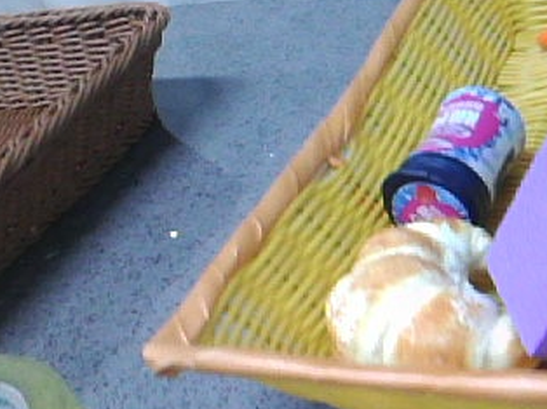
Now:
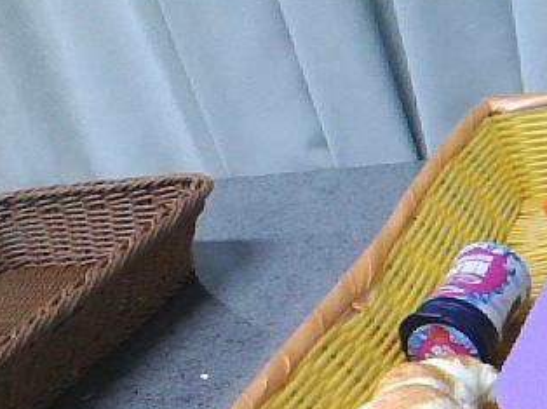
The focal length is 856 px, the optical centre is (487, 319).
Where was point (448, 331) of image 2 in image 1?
[435, 191]
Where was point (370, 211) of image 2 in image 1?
[346, 45]
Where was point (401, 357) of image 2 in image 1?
[384, 218]
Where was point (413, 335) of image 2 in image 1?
[397, 194]
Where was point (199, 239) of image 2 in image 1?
[159, 77]
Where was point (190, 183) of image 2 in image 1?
[144, 14]
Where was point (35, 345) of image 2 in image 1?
out of view
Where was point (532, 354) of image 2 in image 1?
[529, 222]
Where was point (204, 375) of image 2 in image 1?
[173, 232]
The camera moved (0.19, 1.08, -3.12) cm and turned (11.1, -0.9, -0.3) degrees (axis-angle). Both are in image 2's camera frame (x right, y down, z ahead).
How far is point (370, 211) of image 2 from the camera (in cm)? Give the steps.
Same point in image 1: (346, 45)
Lens distortion: small
With the camera's turn undone = (346, 45) rotated by (-11.1, 0.9, 0.3) degrees = (366, 219)
Parallax in y = 219 − 211 = 8 px, too small to triangulate
Depth by eye ≈ 69.9 cm
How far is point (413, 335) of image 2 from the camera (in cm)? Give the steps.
Same point in image 1: (397, 194)
Lens distortion: small
With the camera's turn undone = (397, 194) rotated by (-11.1, 0.9, 0.3) degrees = (412, 360)
Parallax in y = 360 − 335 = 25 px
Pixels from centre = 360 − 319 = 41 px
Depth = (focal length × move down − pixels from centre × move ahead) / parallax = (856 × 1.08 − 41 × (-3.12)) / 25 = (924.48 − (-127.92)) / 25 = 1052.4 / 25 = 42.1 cm
